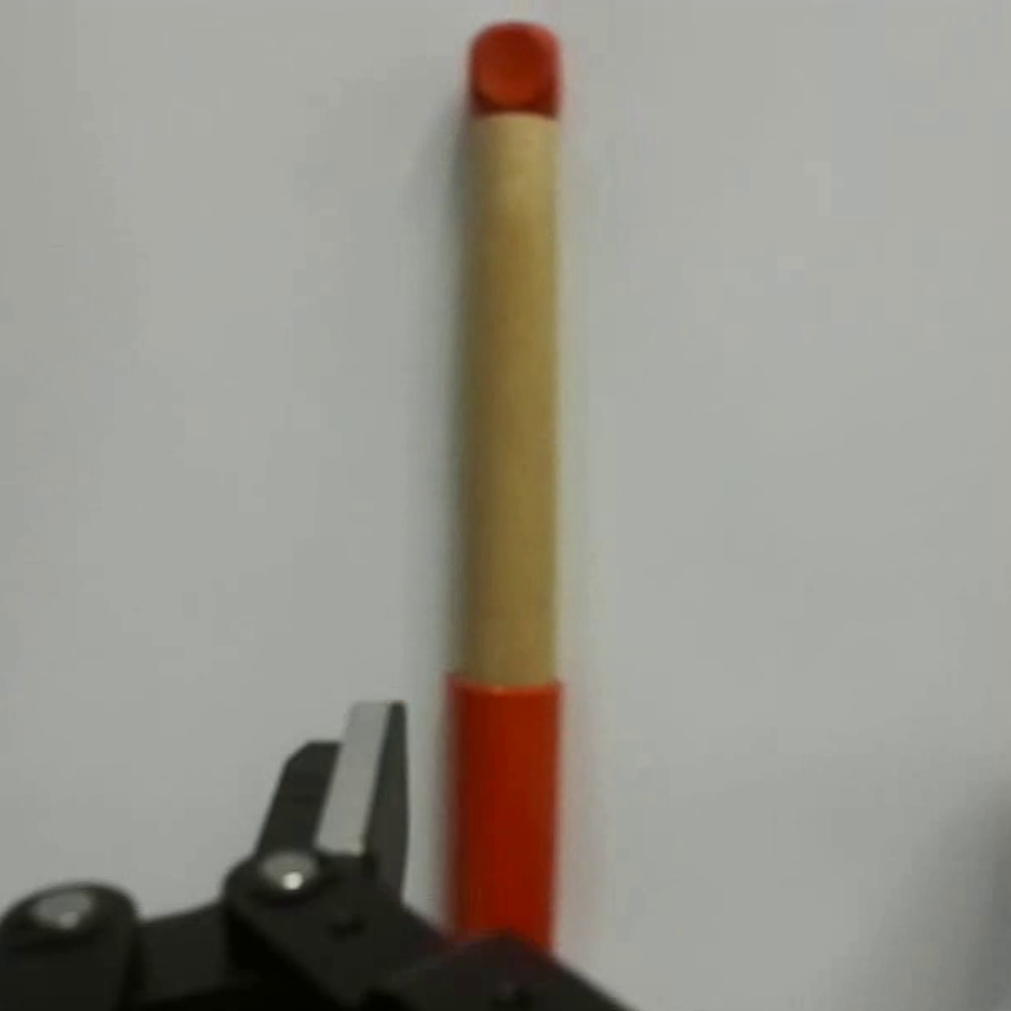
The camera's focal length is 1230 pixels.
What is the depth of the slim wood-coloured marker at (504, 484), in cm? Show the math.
Physical span ≈ 1.5 cm
Endpoints: (458, 484), (559, 486)
Span in pixels = √((559 - 458)² + (486 - 484)²) = 101 px
Distance from the camera = focal length × physical span / span in pixels = 1230 × 1.5 / 101 = 18.3 cm
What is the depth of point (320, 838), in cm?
12.6
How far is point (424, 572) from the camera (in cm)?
19.3
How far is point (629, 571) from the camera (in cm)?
18.8
